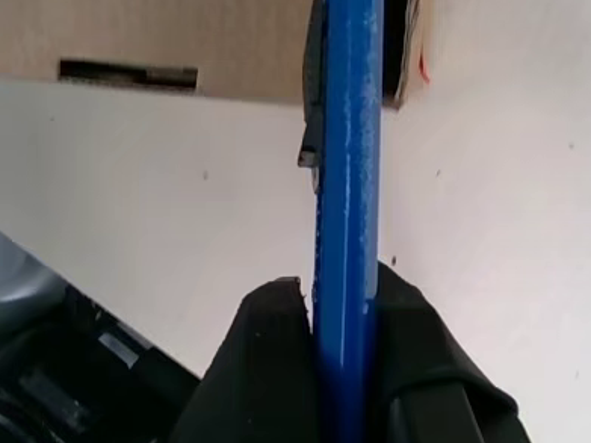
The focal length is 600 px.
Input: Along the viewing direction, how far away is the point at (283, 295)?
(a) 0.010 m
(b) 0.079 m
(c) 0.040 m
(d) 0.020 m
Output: b
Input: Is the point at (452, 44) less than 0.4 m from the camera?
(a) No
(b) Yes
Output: b
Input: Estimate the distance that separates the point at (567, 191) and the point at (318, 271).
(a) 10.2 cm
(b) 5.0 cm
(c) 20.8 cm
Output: a
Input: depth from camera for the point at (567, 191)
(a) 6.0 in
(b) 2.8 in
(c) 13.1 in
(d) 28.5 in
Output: a
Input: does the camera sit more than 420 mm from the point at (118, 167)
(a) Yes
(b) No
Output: b
